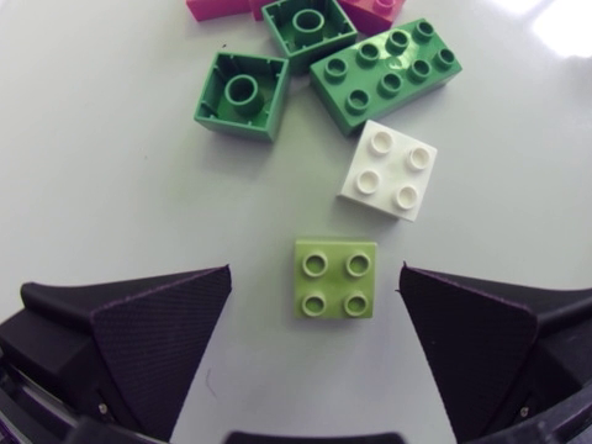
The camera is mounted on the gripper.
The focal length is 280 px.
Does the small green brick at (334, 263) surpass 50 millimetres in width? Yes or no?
no
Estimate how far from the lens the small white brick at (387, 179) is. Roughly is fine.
about 104 millimetres
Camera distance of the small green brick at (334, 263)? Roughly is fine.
about 103 millimetres
